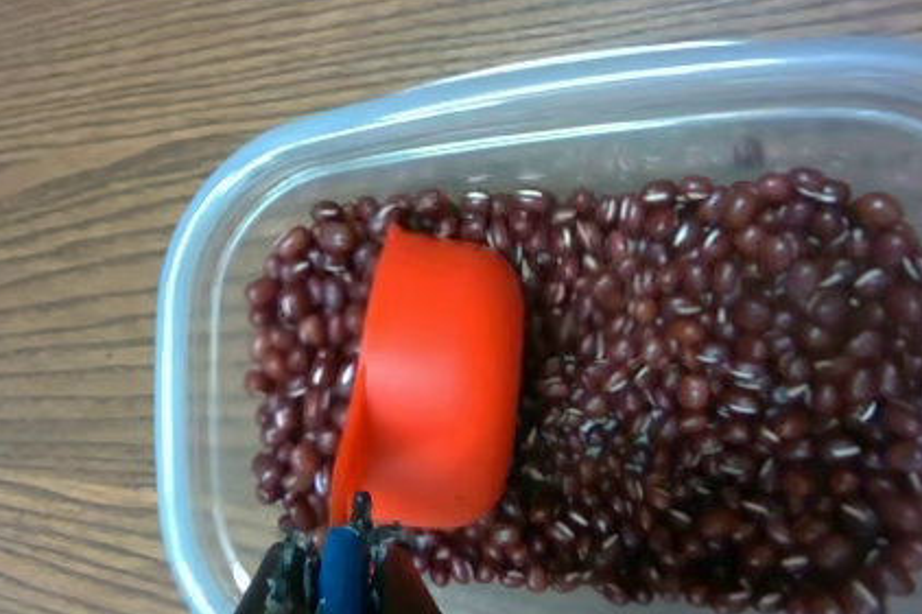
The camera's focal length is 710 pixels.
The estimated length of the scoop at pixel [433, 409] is 5.8cm.
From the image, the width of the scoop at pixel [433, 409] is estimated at 3.1cm.
